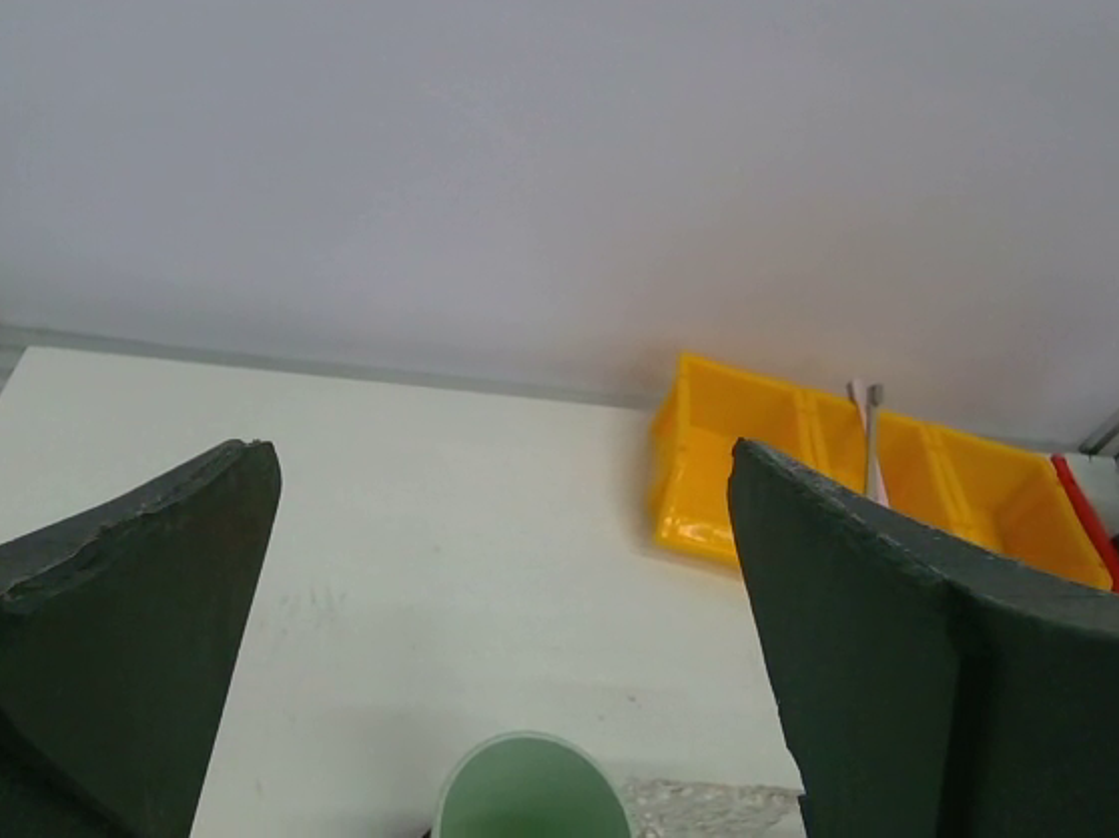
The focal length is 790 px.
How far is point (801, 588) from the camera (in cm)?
11.2
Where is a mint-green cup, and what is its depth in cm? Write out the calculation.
Pixel: (524, 786)
Edges: (448, 784), (610, 784)
Span in the image = 610 - 448 = 162 px
Physical span ~ 7.2 cm
Depth = focal length * physical span / span in the image = 790 * 7.2 / 162 = 35.1 cm
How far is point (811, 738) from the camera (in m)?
0.109
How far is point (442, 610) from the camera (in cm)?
56.1
